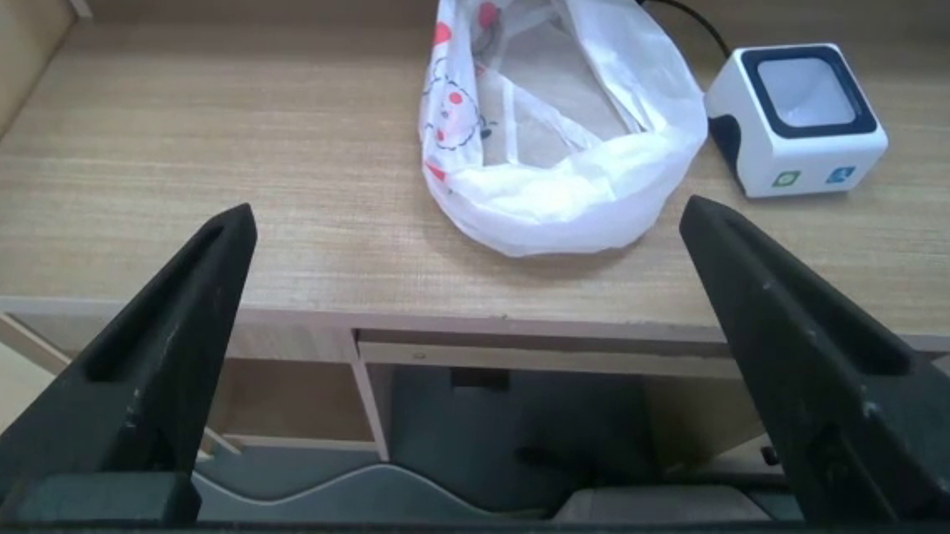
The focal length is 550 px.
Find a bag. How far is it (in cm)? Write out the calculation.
Location: (566, 124)
Opposite edges: (440, 1), (651, 223)
Size in pixels = sqrt((651 - 440)^2 + (223 - 1)^2) = 306 px
True size ≈ 25.3 cm
Distance from the camera = focal length * true size / size in pixels = 550 * 25.3 / 306 = 45.5 cm
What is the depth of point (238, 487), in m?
0.97
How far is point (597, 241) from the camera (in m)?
0.39
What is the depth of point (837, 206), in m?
0.45
